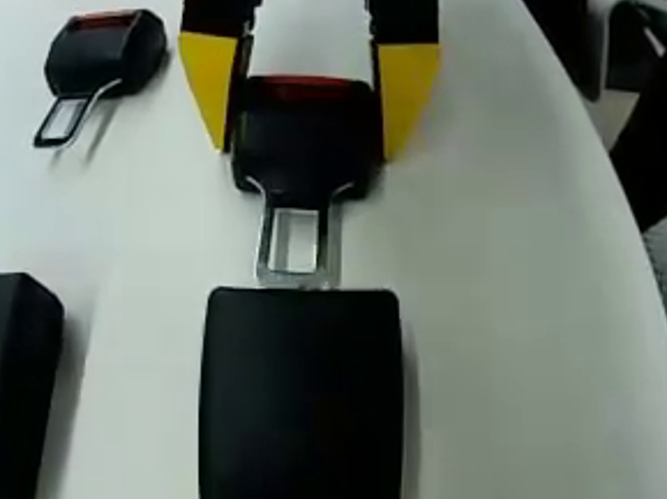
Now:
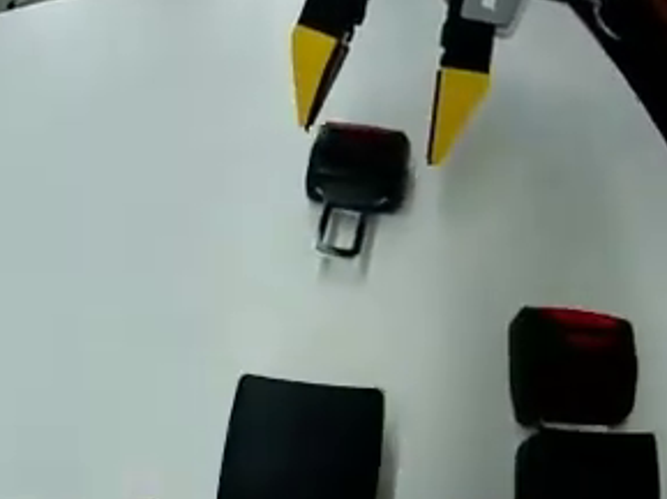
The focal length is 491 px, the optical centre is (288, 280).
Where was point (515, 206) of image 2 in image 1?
[285, 58]
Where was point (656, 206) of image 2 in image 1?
[487, 49]
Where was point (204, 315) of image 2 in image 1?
out of view
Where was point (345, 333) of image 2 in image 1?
[55, 209]
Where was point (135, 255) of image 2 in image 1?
out of view
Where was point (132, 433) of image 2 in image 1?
out of view
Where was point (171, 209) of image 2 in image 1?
out of view
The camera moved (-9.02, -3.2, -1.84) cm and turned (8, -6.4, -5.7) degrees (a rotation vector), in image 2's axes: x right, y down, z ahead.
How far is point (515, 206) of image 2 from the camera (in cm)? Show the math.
In image 1: (285, 58)
Lens distortion: too large to triangulate
Depth ≈ 24.1 cm
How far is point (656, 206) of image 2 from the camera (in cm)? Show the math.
In image 1: (487, 49)
Lens distortion: too large to triangulate
Depth ≈ 24.1 cm
